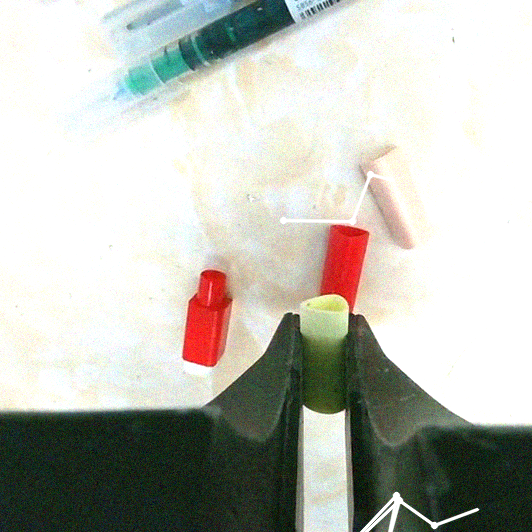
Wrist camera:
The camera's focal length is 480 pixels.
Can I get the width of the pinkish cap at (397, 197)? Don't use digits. Thirteen millimetres.
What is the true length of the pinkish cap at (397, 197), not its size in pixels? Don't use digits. Thirty millimetres.
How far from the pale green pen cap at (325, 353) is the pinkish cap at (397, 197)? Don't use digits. Fifty-two millimetres.
